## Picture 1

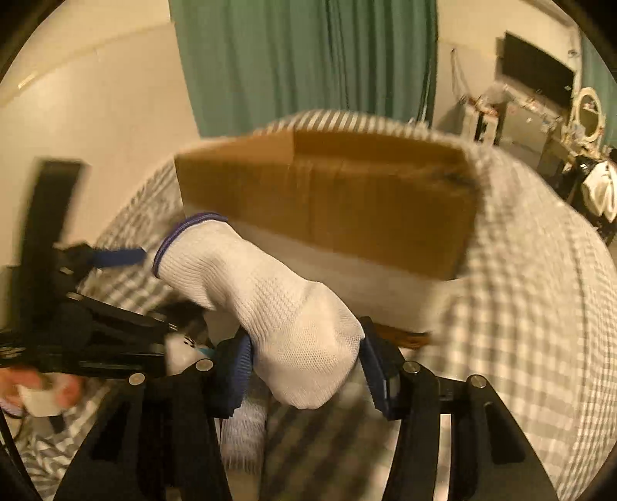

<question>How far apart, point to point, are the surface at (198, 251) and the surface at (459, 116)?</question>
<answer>2.086 metres</answer>
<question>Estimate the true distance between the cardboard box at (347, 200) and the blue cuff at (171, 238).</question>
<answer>0.089 metres</answer>
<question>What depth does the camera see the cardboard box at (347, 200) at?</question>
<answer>0.095 metres</answer>
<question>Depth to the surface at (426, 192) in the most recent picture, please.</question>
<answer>0.077 metres</answer>
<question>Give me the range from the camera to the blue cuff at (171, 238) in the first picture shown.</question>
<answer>0.108 metres</answer>
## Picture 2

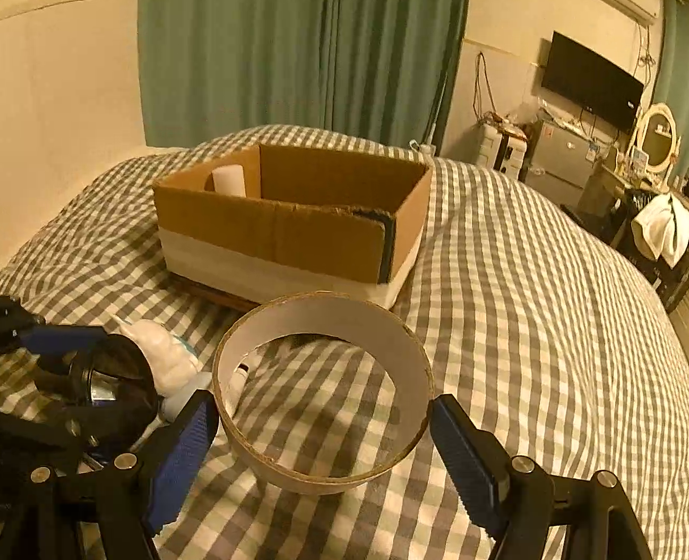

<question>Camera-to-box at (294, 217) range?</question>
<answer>0.206 metres</answer>
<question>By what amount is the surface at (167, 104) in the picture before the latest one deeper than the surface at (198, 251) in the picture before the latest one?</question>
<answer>0.496 metres</answer>
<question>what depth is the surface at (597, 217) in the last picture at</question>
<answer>1.463 metres</answer>
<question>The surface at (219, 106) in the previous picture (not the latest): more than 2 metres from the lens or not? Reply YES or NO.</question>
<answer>NO</answer>
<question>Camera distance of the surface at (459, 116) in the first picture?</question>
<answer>1.343 metres</answer>
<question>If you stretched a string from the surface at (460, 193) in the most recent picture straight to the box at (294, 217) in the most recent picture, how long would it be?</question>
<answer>0.333 metres</answer>
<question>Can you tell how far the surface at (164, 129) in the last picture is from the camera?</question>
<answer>0.947 metres</answer>
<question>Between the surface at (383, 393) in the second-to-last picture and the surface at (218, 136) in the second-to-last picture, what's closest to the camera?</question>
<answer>The surface at (383, 393) in the second-to-last picture</answer>
